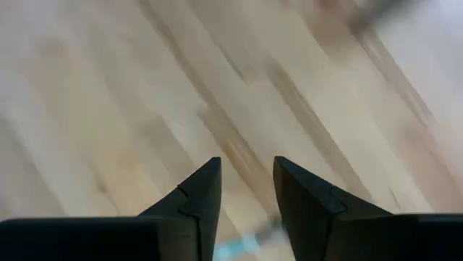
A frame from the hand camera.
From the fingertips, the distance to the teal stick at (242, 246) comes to 16.3 cm.
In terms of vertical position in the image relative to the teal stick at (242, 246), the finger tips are further up.
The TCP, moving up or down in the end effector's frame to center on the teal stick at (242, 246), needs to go 13.8 cm down.
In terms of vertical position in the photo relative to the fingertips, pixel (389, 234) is further down.
